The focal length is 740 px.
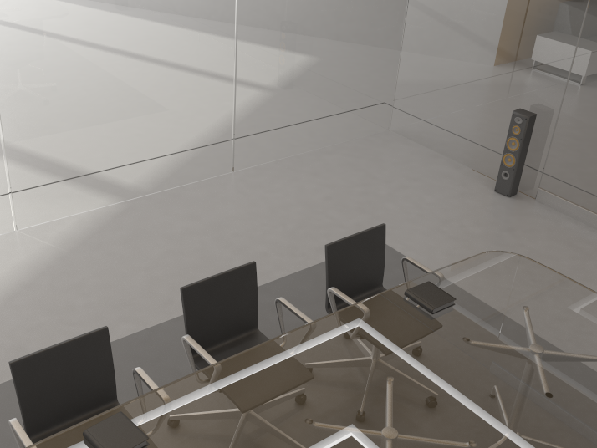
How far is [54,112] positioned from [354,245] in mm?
2427

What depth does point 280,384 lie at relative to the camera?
2944 mm

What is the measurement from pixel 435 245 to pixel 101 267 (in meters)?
2.38

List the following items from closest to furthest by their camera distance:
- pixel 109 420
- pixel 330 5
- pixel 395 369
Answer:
pixel 109 420 < pixel 395 369 < pixel 330 5

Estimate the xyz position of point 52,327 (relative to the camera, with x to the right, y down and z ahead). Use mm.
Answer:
(-1452, 609, 4294)

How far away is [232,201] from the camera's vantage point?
230 inches

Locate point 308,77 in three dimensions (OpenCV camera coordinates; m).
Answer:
(0.09, -1.25, 6.39)

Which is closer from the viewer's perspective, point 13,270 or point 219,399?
point 219,399

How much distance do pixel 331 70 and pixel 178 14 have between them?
1.66m

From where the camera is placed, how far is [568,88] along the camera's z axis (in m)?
5.73

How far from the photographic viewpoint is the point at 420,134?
7.04 metres

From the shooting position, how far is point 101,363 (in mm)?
3078

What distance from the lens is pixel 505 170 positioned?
616cm

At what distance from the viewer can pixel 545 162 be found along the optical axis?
6073mm

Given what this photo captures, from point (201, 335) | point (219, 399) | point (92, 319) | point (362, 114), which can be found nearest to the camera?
point (219, 399)

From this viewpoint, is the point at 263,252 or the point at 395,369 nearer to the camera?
the point at 395,369

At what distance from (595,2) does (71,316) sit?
4182mm

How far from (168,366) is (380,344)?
1.39 metres

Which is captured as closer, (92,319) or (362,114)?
(92,319)

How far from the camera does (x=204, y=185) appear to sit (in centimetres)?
605

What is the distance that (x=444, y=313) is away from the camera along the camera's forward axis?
346 cm

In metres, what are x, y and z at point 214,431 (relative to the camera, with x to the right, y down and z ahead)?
(-0.31, 0.76, 2.69)

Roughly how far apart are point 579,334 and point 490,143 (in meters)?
3.29
